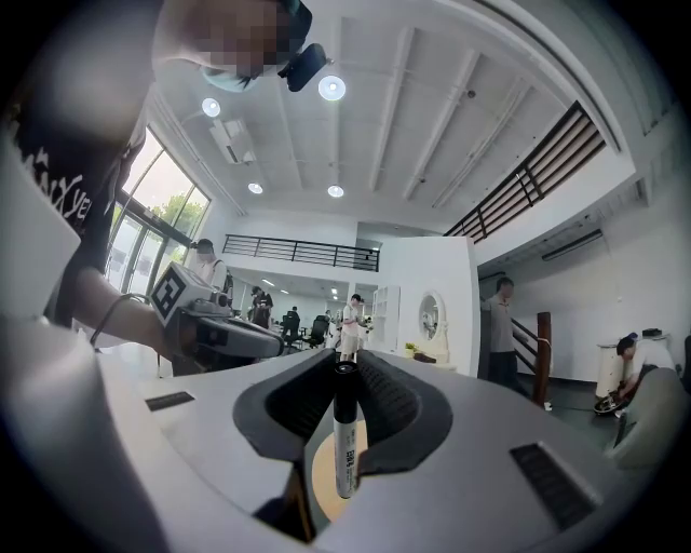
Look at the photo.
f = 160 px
From where the camera is, is the surface at (x=305, y=136) the more distant one compared to the surface at (x=461, y=228)?
[a] No
[b] Yes
b
What distance is the surface at (x=347, y=165) from the camera at?
[a] 81 feet
[b] 37 feet
[c] 8 feet
[d] 17 feet
d
What is the distance between the surface at (x=347, y=165) and the surface at (x=305, y=136), measured point to point?
[a] 10 feet
[b] 32 feet
[c] 6 feet
[d] 18 feet
c
distance camera the surface at (x=307, y=139)
[a] 7 feet
[b] 14 feet
[c] 2 feet
[d] 4 feet
b
What is the depth value of the surface at (x=392, y=210)?
[a] 21 feet
[b] 11 feet
a
The surface at (x=369, y=170) vs the surface at (x=409, y=228), which is nearer the lens?
[a] the surface at (x=409, y=228)
[b] the surface at (x=369, y=170)
b
Checking: how far is the surface at (x=409, y=228) from the surface at (x=369, y=170)?
[a] 9 feet
[b] 18 feet
[c] 37 feet
[d] 5 feet
a
